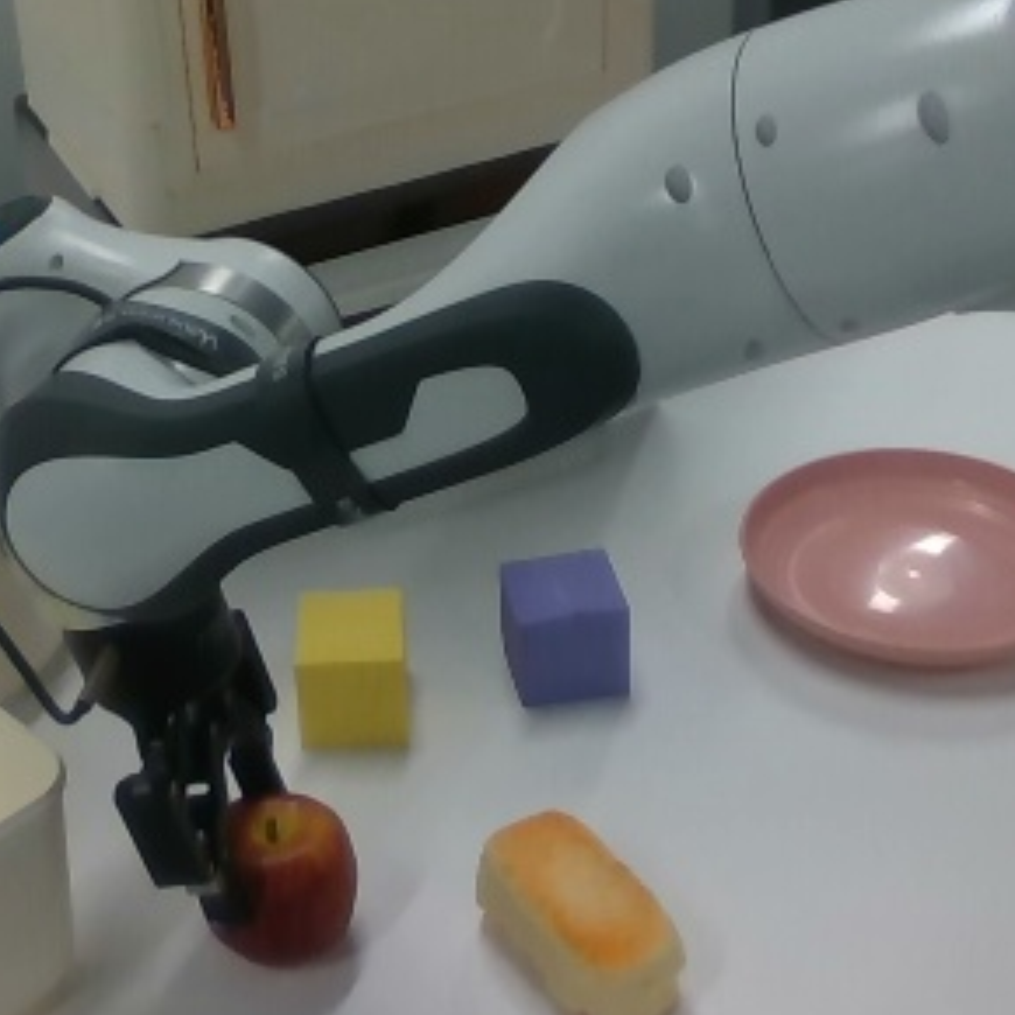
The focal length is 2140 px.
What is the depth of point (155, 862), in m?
0.955
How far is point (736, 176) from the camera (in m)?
0.672
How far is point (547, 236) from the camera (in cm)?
69.5
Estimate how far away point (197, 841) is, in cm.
95.0
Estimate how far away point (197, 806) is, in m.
0.974
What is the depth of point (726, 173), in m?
0.674
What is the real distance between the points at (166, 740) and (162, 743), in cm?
0.5
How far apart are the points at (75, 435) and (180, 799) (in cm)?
24.4
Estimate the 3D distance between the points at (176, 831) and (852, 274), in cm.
41.8
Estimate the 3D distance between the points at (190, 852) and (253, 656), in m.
0.126
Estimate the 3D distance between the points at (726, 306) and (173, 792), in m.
0.368
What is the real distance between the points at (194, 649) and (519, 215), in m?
0.309
